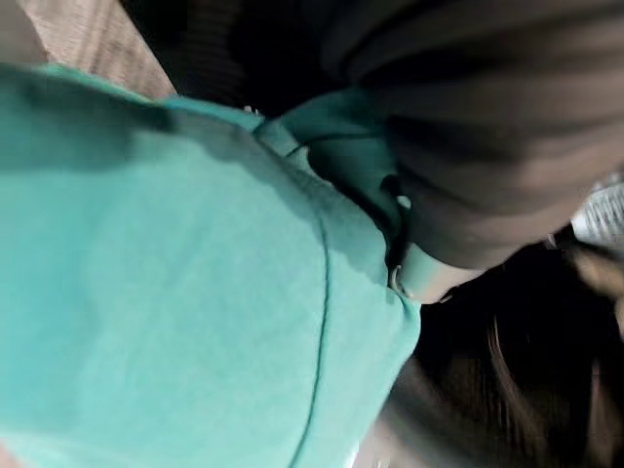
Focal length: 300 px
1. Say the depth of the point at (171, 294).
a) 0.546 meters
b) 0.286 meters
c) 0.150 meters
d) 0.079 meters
d
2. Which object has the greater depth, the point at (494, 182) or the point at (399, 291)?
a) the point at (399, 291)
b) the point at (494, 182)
a
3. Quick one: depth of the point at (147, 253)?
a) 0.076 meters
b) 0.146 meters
a
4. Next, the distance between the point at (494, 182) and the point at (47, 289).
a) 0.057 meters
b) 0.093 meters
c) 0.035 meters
b
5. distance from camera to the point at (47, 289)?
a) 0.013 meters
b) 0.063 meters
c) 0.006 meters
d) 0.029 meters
b
